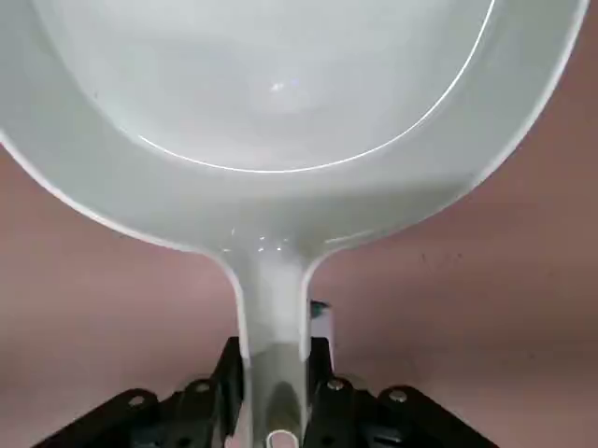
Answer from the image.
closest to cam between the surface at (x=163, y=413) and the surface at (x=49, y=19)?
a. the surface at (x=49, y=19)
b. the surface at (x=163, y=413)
b

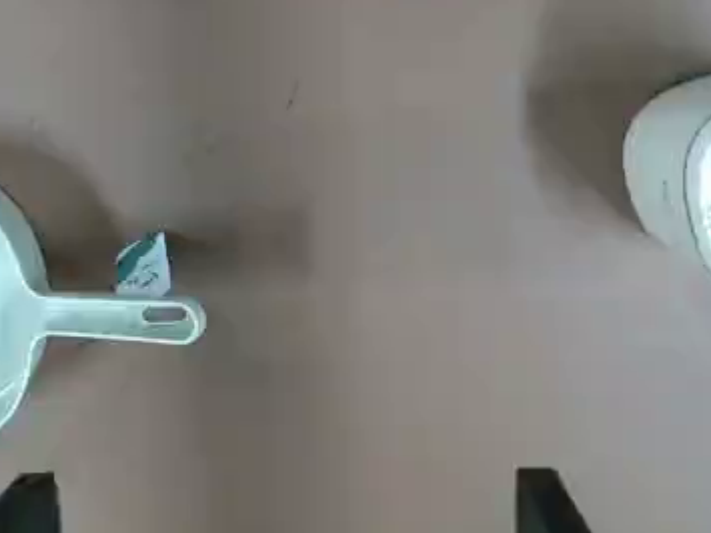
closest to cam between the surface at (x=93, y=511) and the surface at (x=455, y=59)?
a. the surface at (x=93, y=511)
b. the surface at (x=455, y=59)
b

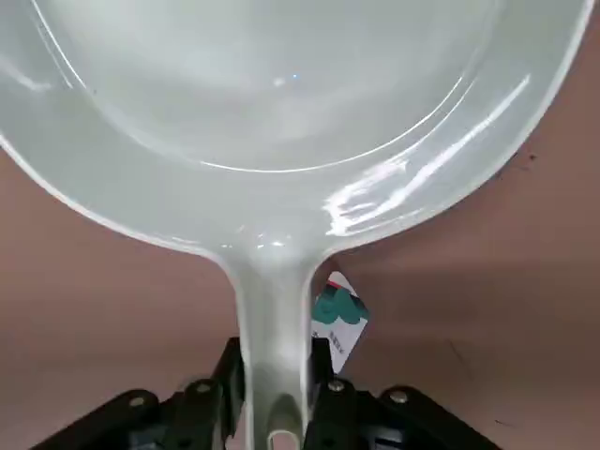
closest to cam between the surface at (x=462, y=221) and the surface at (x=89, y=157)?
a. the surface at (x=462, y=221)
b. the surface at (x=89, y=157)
b

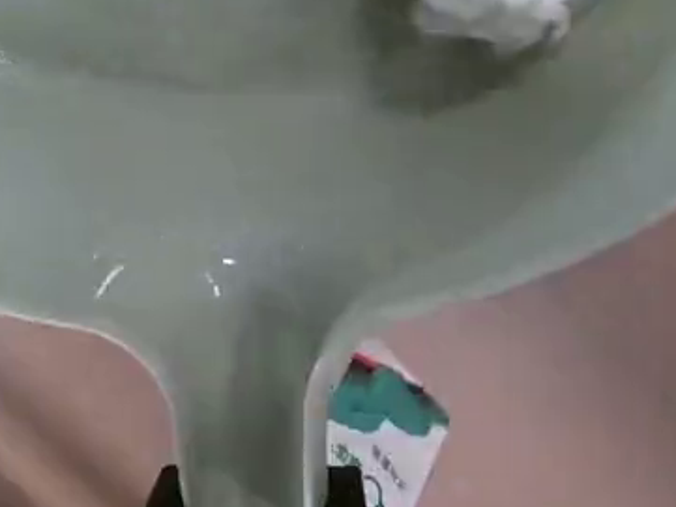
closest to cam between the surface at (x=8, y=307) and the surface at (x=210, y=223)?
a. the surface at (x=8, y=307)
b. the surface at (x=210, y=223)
a

